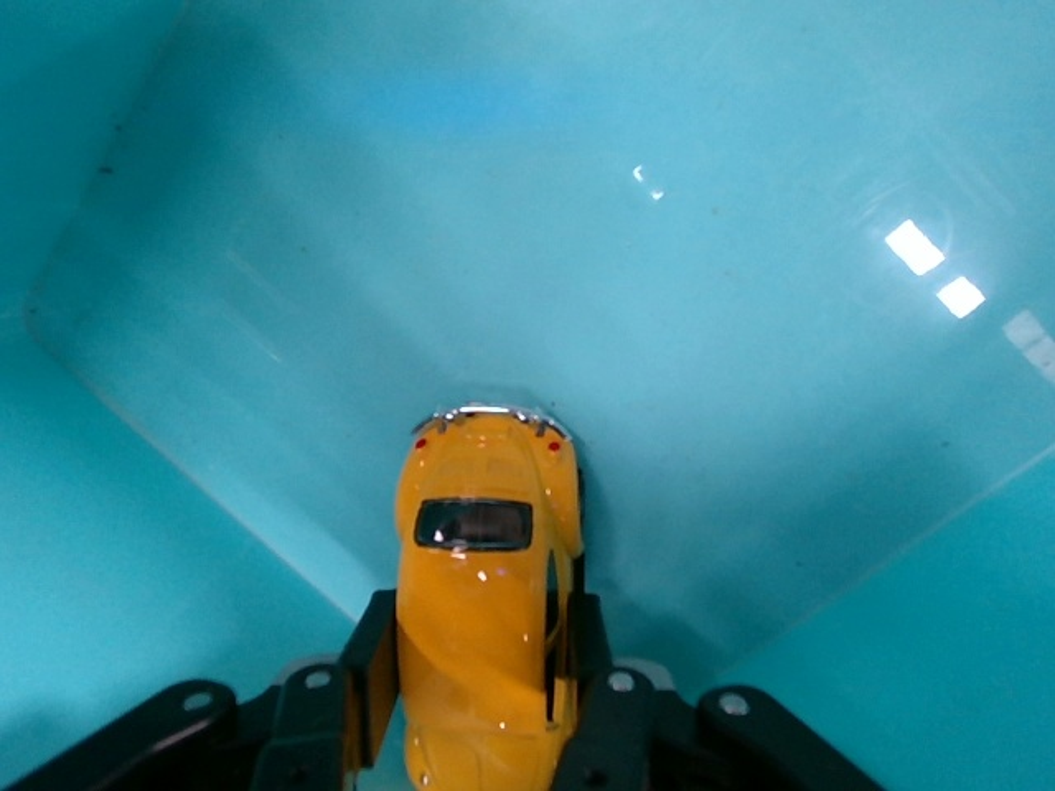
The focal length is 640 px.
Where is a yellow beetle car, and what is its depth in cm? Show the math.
Location: (488, 528)
Edges: (398, 597), (566, 597)
Size in the image = 566 - 398 = 168 px
Physical size ≈ 3.7 cm
Depth = focal length × physical size / size in the image = 640 × 3.7 / 168 = 14.1 cm
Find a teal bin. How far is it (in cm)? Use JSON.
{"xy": [737, 238], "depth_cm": 14.5}
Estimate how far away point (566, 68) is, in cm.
14.1
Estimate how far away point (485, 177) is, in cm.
15.1
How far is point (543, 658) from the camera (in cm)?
13.8
